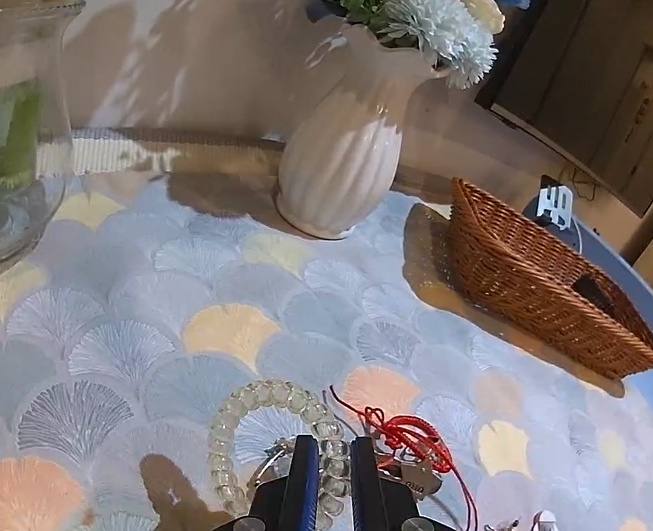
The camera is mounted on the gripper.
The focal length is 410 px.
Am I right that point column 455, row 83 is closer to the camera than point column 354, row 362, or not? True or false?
false
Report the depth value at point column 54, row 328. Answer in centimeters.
roughly 17.9 centimeters
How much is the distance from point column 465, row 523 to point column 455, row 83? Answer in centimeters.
roughly 29.9 centimeters
